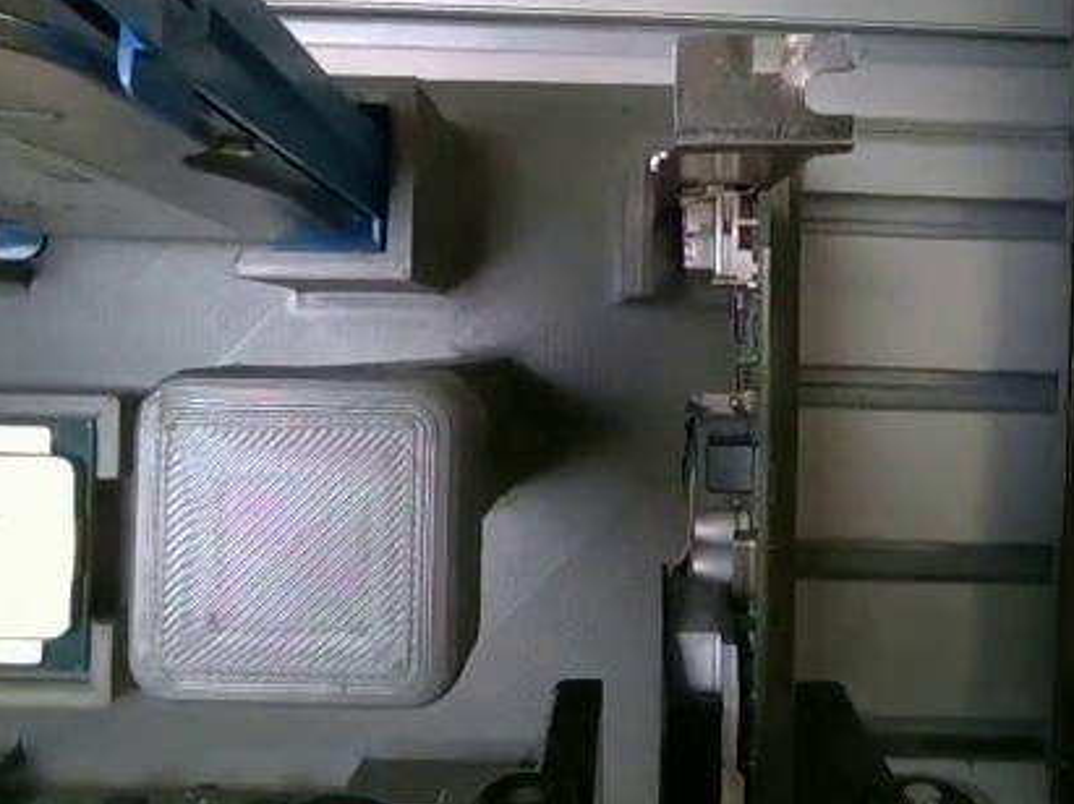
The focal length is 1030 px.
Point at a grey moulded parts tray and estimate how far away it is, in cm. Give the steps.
Pixel: (312, 502)
Opposite edges: (308, 701), (321, 370)
Span in pixels = sqrt((321 - 308)^2 + (701 - 370)^2) = 331 px
Physical span ≈ 2.7 cm
Distance from the camera = focal length * physical span / span in pixels = 1030 * 2.7 / 331 = 8.4 cm
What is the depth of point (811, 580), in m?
0.230
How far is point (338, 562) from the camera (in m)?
0.084
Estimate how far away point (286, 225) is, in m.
0.189
